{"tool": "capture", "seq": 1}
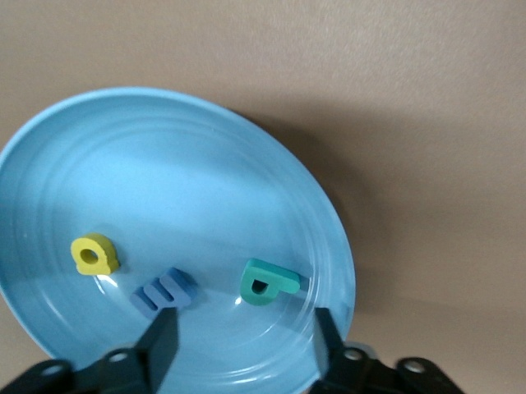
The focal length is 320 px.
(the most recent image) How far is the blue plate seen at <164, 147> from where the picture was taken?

16.2 cm

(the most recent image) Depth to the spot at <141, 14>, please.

14.5 cm

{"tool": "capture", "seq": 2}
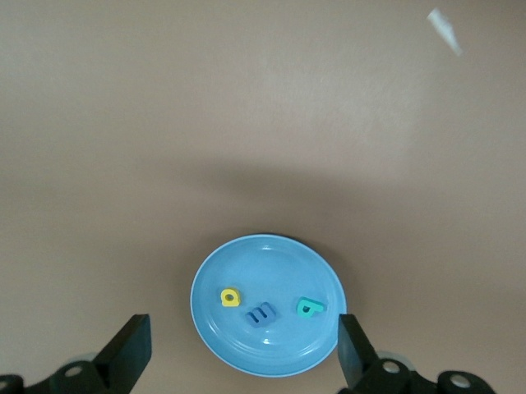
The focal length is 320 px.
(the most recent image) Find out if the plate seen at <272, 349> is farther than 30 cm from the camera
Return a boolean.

True

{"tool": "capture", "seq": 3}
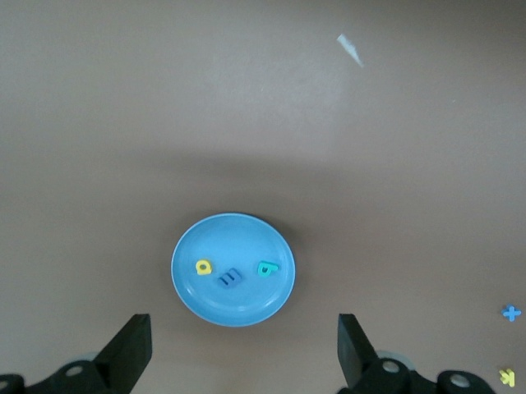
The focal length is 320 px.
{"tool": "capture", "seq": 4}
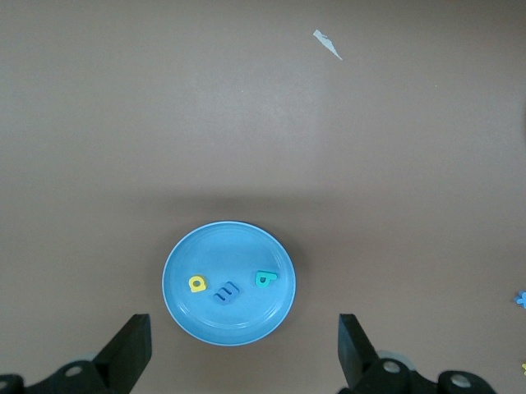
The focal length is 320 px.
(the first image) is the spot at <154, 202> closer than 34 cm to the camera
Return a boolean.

True

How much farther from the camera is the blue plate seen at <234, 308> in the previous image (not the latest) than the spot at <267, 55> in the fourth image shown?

9.9 cm

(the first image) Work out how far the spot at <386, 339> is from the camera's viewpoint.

19.2 cm

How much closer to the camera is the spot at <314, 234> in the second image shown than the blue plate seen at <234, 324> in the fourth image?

10.4 cm

